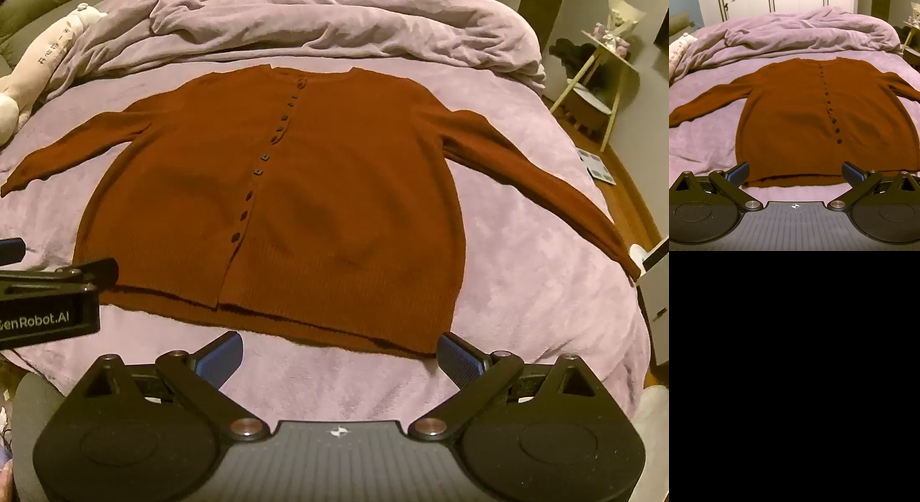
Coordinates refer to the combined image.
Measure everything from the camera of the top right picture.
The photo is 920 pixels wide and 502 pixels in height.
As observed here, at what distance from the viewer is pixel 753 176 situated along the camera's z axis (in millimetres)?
273

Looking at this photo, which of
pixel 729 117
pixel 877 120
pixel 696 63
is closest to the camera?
pixel 877 120

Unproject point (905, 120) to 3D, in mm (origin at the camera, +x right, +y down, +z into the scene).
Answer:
(311, -16, 321)

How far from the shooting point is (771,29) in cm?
70.5

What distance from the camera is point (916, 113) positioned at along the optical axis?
0.342 metres

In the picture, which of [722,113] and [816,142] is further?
[722,113]

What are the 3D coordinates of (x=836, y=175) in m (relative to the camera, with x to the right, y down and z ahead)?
(0.082, 0.099, 0.264)

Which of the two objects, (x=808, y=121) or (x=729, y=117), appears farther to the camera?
(x=729, y=117)

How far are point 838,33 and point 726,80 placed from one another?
2.023 ft

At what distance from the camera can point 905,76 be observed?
1.623 feet

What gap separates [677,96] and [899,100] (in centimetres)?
93.6

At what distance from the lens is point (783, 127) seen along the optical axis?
33.8 cm

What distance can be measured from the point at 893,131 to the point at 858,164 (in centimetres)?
14.1

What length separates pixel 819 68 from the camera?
0.527 metres

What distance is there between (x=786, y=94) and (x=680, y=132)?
0.375 m

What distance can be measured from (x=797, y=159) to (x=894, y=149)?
0.227 meters

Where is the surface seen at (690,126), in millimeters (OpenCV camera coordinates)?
(-339, 2, 384)

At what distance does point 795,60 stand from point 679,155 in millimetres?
567

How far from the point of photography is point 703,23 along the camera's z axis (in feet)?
5.475

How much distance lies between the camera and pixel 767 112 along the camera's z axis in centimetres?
36.9

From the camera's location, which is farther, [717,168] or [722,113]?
[722,113]

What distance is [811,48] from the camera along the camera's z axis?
2.174 ft

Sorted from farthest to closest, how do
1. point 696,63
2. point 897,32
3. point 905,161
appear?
1. point 897,32
2. point 696,63
3. point 905,161
